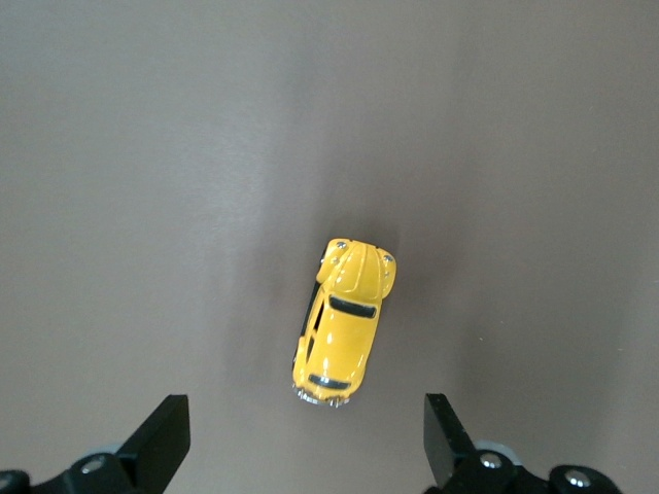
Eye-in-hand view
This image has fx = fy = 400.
Estimate the camera's range to the car. Tell me briefly.

It's 221 millimeters away.

The car: how long? Tell me briefly.

Roughly 97 millimeters at its longest.

To pick up the car, how wide is it across? Tell me briefly.

Just about 42 millimeters.

